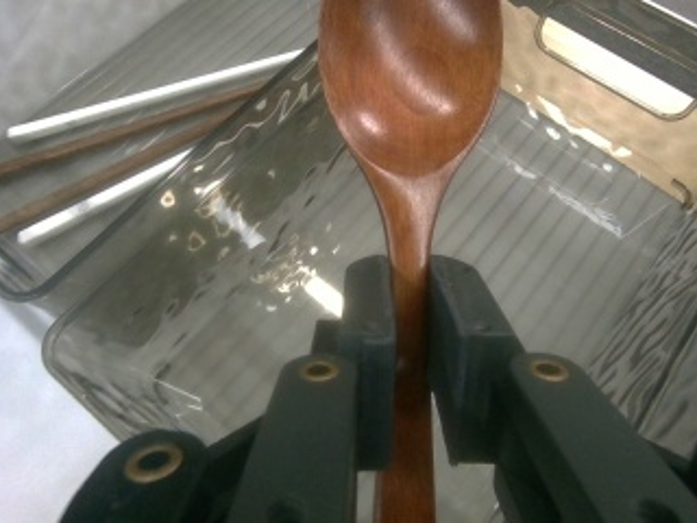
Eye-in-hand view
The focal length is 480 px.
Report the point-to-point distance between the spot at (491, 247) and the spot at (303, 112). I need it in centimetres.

11.3 cm

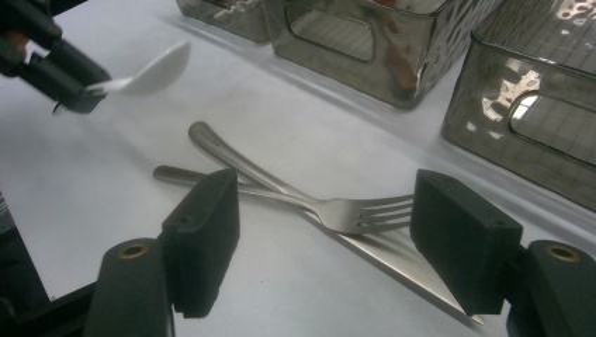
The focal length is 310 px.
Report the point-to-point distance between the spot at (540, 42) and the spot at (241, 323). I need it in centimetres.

31.3 cm

